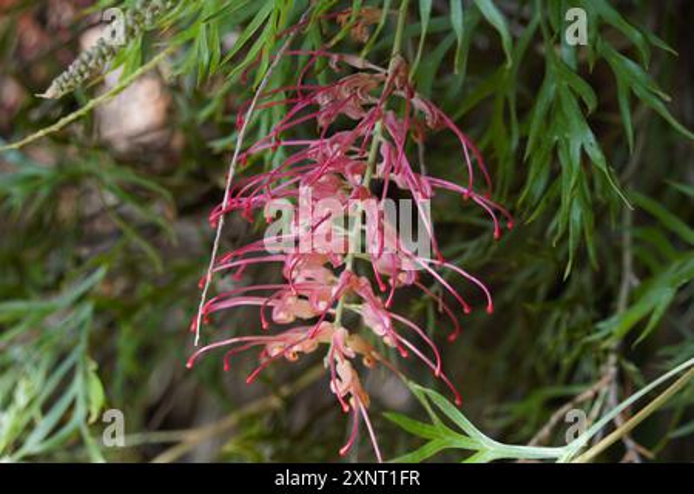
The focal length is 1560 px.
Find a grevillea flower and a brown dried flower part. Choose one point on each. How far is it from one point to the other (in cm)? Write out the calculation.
Grevillea flower: pixel (343, 224), depth ≈ 53.1 cm
Brown dried flower part: pixel (361, 22), depth ≈ 54.9 cm
Difference in the image plane ≈ 7.2 cm
Depth difference = 54.9 - 53.1 = 1.8 cm
Total distance = sqrt(difference in the image plane^2 + depth difference^2) = sqrt(7.2^2 + 1.8^2) = 7.4 cm
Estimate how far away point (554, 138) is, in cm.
56.6
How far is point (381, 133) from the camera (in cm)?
53.5
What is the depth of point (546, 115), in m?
0.591
